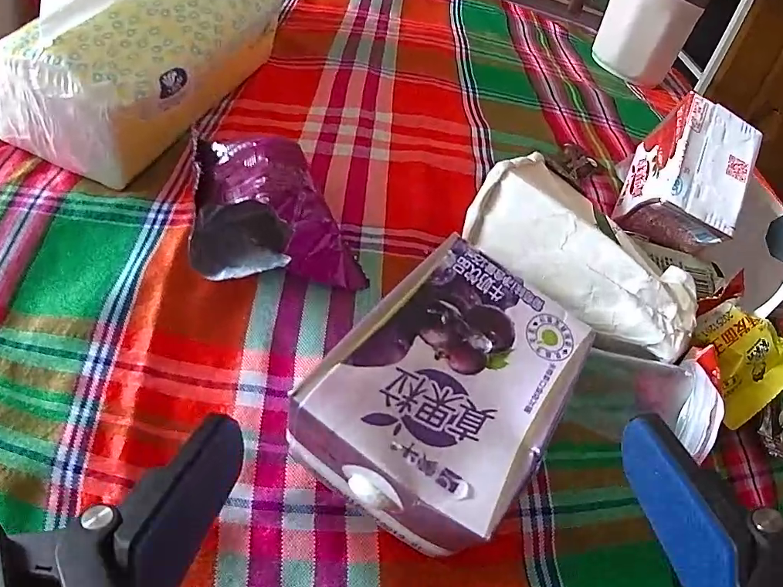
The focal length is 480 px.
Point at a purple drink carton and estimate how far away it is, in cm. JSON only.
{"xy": [430, 414], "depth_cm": 10.0}
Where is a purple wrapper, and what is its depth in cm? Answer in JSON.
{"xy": [263, 215], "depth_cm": 13.0}
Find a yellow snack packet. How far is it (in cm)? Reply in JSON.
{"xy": [760, 362], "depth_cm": 15.1}
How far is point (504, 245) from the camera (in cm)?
15.2
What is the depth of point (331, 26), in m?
0.297
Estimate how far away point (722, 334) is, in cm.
15.7
